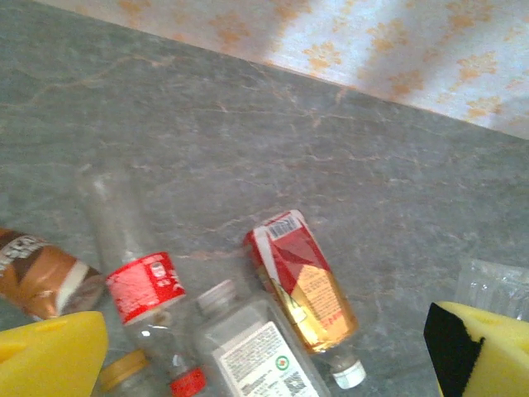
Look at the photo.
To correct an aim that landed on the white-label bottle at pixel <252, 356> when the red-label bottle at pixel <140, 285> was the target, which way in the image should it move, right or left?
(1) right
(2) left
(2) left
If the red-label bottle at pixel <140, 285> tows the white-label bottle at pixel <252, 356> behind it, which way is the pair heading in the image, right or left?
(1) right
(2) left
(2) left
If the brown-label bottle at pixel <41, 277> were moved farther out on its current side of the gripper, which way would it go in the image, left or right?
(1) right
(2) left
(2) left
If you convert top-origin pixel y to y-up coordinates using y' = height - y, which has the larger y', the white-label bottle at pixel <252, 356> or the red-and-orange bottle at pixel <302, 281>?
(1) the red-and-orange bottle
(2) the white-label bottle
(1) the red-and-orange bottle
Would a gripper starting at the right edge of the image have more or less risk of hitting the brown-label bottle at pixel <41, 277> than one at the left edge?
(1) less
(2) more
(1) less
